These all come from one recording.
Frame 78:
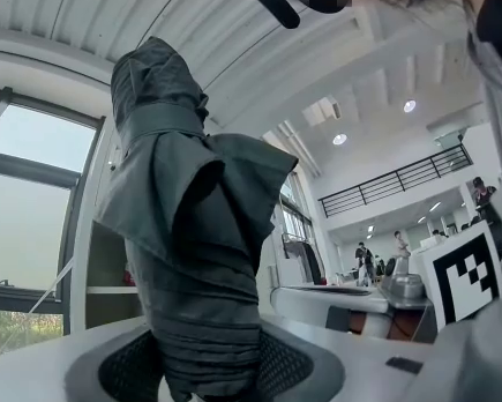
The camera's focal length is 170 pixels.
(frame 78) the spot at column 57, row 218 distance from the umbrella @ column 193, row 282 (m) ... 1.359
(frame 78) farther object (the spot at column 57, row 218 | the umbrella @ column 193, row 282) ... spot at column 57, row 218
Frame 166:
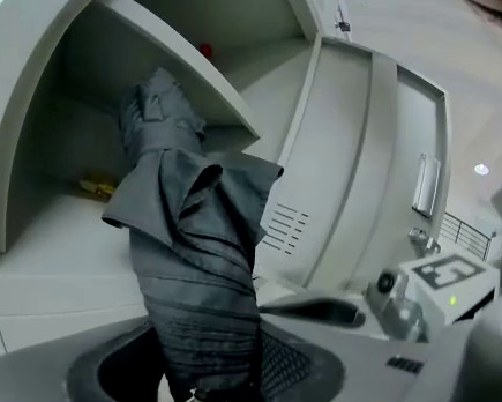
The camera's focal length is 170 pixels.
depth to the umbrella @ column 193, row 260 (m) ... 0.072
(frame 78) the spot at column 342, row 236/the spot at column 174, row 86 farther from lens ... spot at column 342, row 236
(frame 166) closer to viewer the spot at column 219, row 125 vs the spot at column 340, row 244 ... spot at column 340, row 244
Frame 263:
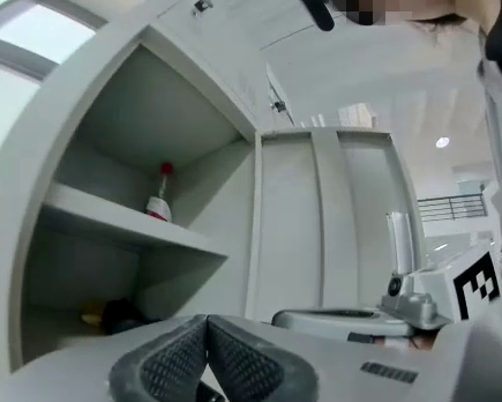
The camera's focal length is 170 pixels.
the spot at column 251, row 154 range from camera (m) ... 0.343
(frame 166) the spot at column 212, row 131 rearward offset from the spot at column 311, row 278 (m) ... 0.121
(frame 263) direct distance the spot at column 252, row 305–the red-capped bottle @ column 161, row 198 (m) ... 0.345
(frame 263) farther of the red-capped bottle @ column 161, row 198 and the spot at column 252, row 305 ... red-capped bottle @ column 161, row 198
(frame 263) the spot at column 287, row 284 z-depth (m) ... 0.228
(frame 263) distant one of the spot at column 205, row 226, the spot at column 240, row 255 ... spot at column 205, row 226
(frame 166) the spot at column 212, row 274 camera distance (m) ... 0.074
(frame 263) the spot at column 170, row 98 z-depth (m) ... 0.269
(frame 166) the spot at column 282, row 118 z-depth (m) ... 0.279
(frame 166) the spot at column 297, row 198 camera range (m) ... 0.246
